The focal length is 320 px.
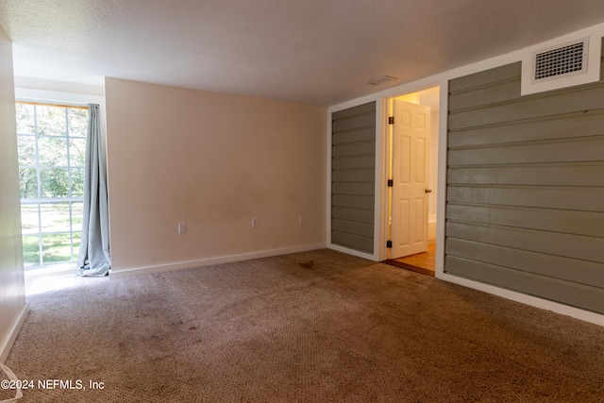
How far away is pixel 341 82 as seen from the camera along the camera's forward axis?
378 cm

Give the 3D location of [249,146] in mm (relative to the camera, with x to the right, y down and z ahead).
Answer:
(-738, -771, 4480)

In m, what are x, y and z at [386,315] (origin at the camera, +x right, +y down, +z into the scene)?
(0.70, 0.94, 2.62)

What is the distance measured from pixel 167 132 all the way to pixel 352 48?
2.42 m

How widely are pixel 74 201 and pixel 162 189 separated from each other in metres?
1.24

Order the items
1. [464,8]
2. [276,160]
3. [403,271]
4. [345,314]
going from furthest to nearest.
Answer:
[276,160]
[403,271]
[345,314]
[464,8]

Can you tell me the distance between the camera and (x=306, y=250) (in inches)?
198

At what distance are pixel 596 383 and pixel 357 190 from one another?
3257 mm

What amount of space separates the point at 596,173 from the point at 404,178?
216 cm

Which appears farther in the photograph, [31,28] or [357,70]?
[357,70]

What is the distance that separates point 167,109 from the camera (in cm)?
389

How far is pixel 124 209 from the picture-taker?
370 centimetres

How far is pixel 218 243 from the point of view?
4.29 metres

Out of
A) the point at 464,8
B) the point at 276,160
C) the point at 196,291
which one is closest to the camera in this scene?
the point at 464,8

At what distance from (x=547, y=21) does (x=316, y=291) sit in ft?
9.48

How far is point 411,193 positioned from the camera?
14.9 feet

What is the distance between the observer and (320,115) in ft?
16.7

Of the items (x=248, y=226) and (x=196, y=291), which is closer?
(x=196, y=291)

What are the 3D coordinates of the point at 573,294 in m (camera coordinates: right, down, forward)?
(2.17, 0.75, 2.54)

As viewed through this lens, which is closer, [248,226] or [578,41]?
[578,41]

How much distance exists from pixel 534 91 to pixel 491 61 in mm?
513

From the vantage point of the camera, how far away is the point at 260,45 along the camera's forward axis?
2.72m

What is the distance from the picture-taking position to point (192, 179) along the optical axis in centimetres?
409
